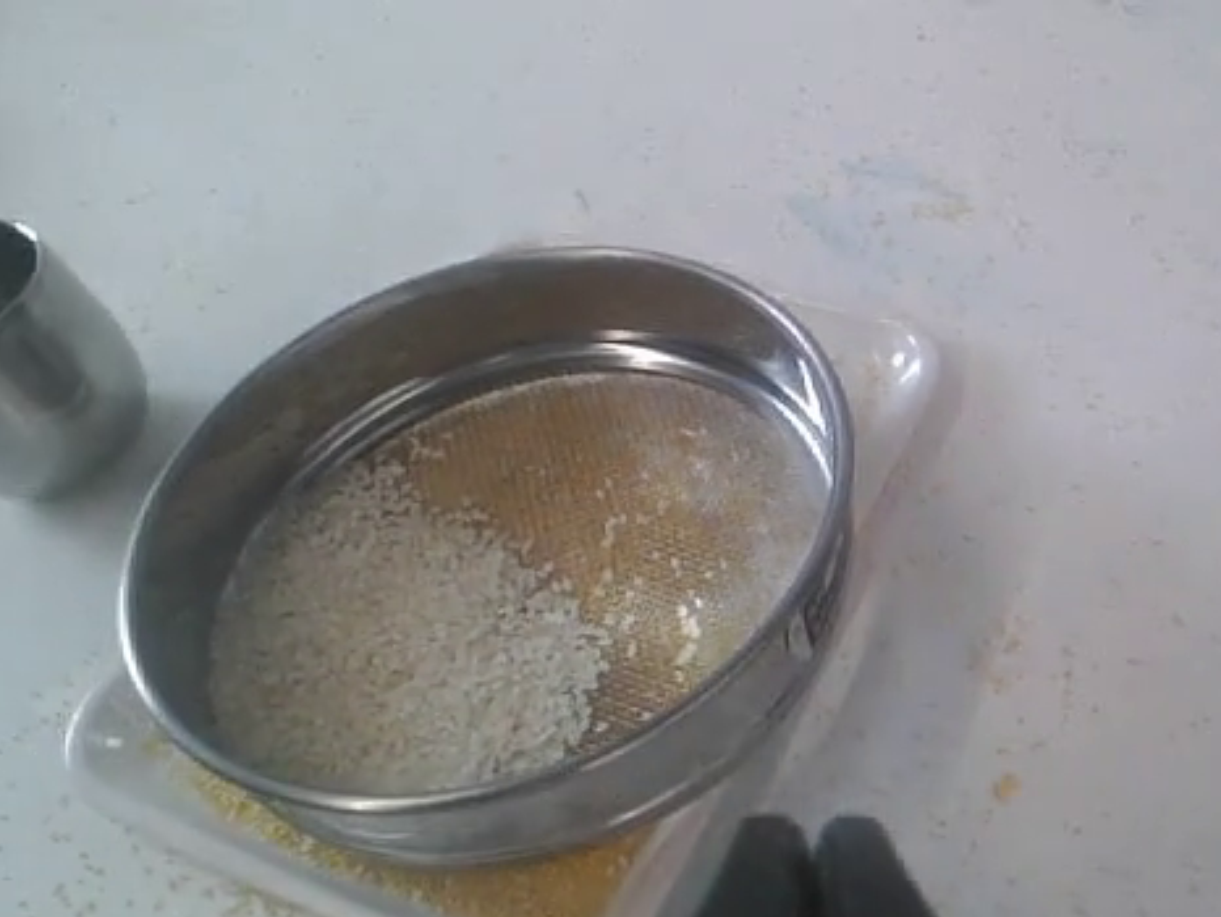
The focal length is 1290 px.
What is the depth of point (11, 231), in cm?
42.5
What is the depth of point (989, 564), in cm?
39.6
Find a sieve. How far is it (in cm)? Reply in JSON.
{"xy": [638, 417], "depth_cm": 43.5}
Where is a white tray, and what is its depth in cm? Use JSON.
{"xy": [129, 779], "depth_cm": 37.3}
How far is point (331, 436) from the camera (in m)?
0.433
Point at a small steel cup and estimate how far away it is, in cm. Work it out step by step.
Position in the image: (48, 378)
Edge pixels: (49, 250), (49, 496)
Size in the image = 496 - 250 = 246 px
Actual size ~ 8.4 cm
Depth = focal length * actual size / size in the image = 1290 * 8.4 / 246 = 44.0 cm
